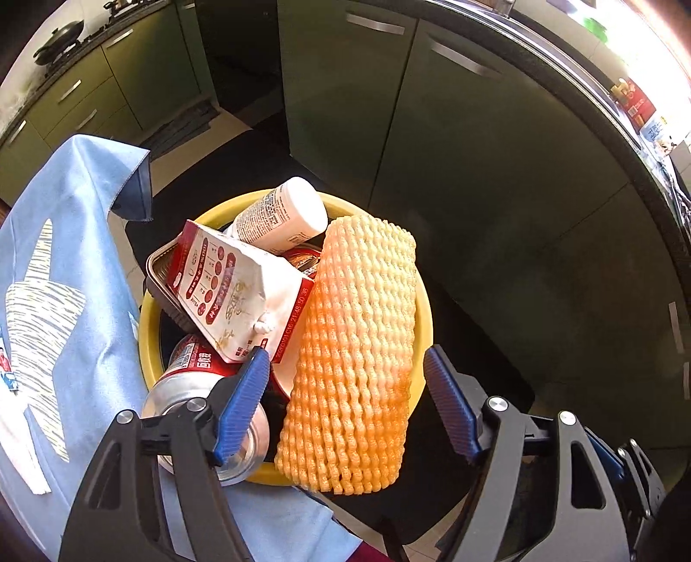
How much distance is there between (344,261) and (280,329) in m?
0.044

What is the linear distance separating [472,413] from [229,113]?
1559 mm

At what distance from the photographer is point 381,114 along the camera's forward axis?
19.16 inches

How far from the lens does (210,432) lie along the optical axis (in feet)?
0.202

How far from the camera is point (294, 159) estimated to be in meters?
1.000

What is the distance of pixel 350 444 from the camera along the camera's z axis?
99 mm

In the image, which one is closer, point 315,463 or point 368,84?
point 315,463

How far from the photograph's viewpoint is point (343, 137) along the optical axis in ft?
2.113

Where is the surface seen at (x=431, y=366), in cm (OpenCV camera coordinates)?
(3.7, 3.3, 10.2)

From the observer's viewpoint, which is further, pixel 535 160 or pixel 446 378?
pixel 535 160

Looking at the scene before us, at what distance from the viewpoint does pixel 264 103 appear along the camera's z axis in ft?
2.564

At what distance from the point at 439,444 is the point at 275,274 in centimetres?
86.2

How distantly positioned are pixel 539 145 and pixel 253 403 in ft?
1.508

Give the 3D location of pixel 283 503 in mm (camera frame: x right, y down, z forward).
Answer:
(-43, 159, 142)

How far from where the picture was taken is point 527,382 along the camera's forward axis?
749mm

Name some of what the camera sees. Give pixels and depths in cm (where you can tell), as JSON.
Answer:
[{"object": "ribbed orange foam net", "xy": [358, 346]}, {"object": "yellow-rimmed bin", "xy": [425, 303], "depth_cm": 18.9}]

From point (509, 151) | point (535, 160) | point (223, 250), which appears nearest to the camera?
point (223, 250)

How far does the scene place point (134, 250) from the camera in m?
0.848
